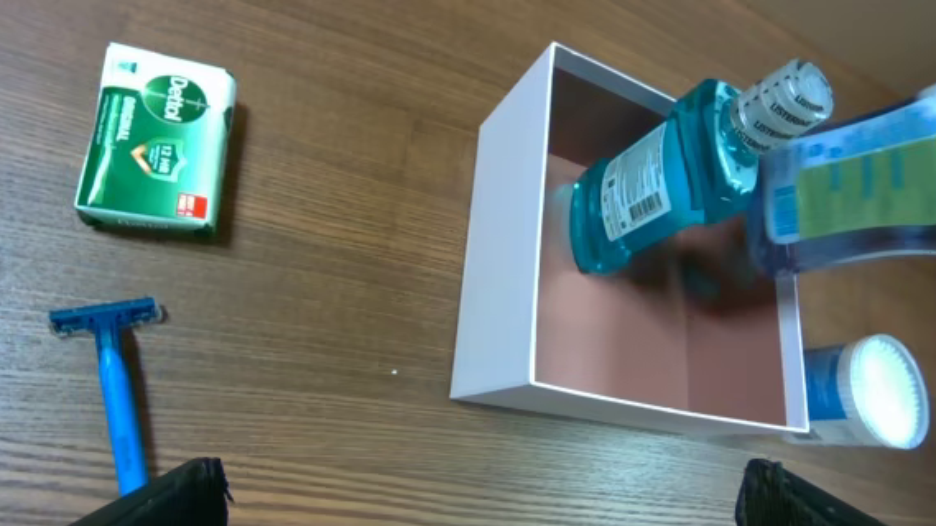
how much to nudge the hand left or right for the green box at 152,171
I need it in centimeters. 15.4cm to the left.
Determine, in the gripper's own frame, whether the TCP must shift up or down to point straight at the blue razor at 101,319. Down.
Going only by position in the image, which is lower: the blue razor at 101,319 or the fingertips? The fingertips.
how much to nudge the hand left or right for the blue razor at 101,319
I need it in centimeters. 17.0cm to the left.
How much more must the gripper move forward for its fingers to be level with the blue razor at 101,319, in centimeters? About 13.6cm.
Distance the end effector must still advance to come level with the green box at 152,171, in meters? About 0.175m.
